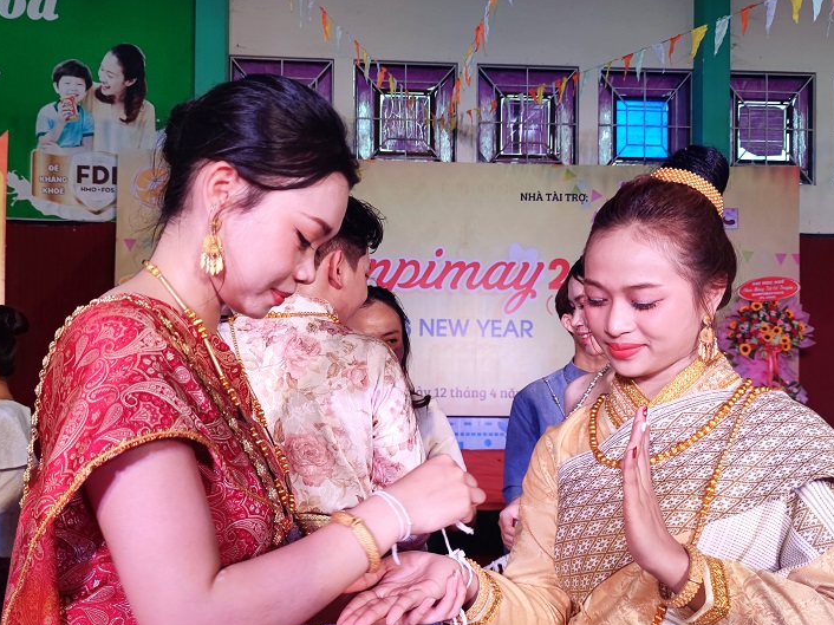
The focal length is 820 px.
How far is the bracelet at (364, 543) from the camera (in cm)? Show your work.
Edges: (334, 512), (377, 570)
Real span ≈ 6.7 cm
Apparent span = √((377 - 334)² + (570 - 512)²) = 72 px
Distance = focal length · real span / apparent span = 820 · 6.7 / 72 = 76.3 cm
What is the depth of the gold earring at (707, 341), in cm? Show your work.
Edges: (706, 313), (708, 363)
Real span ≈ 5.8 cm
Apparent span = √((708 - 706)² + (363 - 313)²) = 50 px
Distance = focal length · real span / apparent span = 820 · 5.8 / 50 = 95.1 cm
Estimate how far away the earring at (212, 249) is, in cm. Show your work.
Edges: (212, 215), (212, 276)
Real span ≈ 5.8 cm
Apparent span = 276 - 215 = 61 px
Distance = focal length · real span / apparent span = 820 · 5.8 / 61 = 78.0 cm
